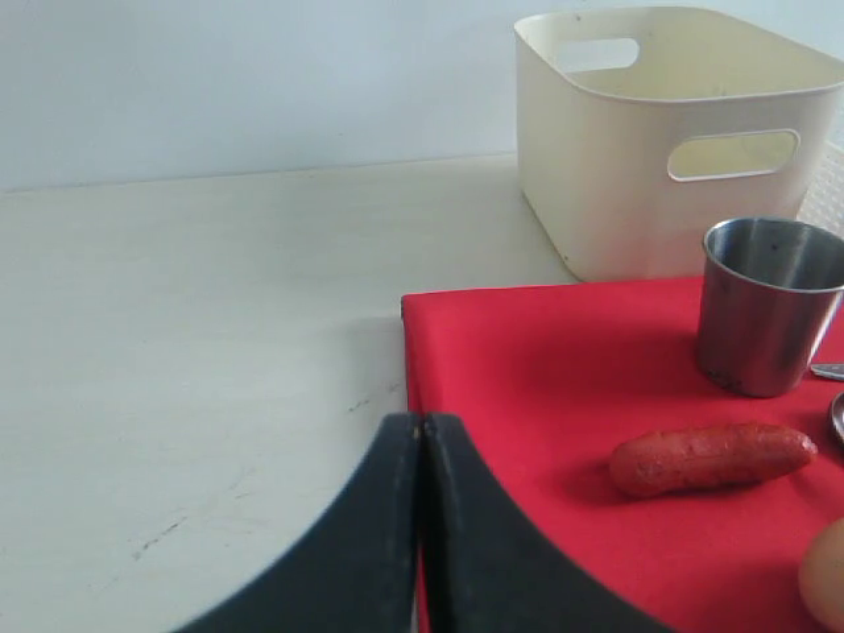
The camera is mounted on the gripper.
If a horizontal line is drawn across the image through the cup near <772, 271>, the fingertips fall below it.
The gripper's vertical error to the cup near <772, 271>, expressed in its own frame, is 0.054 m down.
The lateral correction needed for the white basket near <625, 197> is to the right.
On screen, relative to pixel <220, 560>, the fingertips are higher.
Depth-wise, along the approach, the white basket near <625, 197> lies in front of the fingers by 0.337 m.
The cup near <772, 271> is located 0.336 m from the end effector's fingertips.
